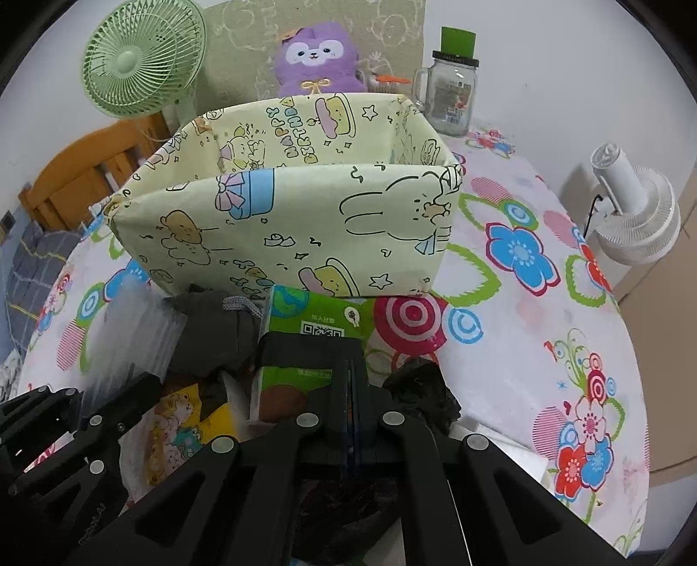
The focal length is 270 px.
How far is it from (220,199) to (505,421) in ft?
0.639

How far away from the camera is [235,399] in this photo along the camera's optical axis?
11.7 centimetres

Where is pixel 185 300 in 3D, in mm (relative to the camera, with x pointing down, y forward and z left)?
(1, 146, 100)

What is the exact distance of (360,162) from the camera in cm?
23.5

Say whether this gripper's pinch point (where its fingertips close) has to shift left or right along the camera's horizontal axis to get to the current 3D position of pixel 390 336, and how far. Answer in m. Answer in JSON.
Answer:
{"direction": "right", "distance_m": 0.027}

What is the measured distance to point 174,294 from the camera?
0.170 metres

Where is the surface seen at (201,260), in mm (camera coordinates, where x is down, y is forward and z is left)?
(-22, 140, 85)

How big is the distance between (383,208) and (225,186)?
7.0 cm

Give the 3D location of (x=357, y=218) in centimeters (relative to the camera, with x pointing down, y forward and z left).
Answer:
(-3.6, 11.8, -0.5)

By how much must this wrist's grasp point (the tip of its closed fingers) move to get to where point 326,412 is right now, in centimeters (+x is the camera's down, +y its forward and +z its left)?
(0.2, -4.3, 0.8)

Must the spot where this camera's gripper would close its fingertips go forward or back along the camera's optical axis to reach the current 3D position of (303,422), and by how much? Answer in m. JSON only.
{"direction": "back", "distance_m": 0.051}

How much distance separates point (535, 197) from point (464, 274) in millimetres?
196

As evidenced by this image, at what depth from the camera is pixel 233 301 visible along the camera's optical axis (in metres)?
0.149

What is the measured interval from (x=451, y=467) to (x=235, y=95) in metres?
0.631

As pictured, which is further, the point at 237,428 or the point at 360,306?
the point at 360,306

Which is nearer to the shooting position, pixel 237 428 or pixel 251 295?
pixel 237 428

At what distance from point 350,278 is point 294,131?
0.522ft

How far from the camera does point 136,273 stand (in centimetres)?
20.9

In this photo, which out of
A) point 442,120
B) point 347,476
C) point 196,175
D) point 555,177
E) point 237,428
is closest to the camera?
point 347,476

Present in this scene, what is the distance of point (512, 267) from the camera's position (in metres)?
0.196

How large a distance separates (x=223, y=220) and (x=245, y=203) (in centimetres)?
1.6

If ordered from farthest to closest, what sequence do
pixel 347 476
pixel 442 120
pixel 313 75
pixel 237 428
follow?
pixel 442 120
pixel 313 75
pixel 237 428
pixel 347 476

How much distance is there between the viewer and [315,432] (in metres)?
0.075

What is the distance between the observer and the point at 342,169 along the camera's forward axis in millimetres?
100

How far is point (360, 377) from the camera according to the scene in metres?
0.104

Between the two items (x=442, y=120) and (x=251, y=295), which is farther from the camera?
(x=442, y=120)

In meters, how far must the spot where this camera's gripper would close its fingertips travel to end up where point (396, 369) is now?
0.038
